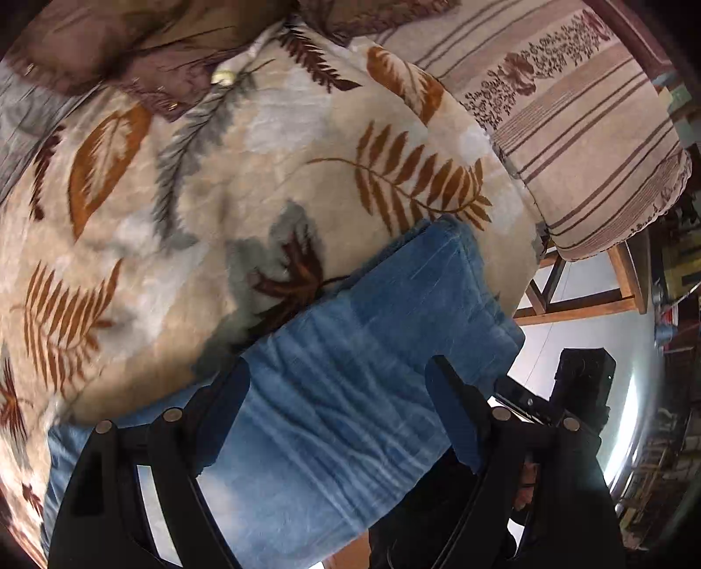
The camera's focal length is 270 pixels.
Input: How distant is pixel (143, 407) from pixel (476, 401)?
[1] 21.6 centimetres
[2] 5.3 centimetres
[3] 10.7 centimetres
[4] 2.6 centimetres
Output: [1] 21.6 centimetres
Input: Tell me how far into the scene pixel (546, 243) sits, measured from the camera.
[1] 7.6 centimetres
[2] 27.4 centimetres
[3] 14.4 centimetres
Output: [2] 27.4 centimetres
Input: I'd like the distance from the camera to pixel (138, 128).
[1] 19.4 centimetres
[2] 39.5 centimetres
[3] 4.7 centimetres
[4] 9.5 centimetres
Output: [1] 19.4 centimetres
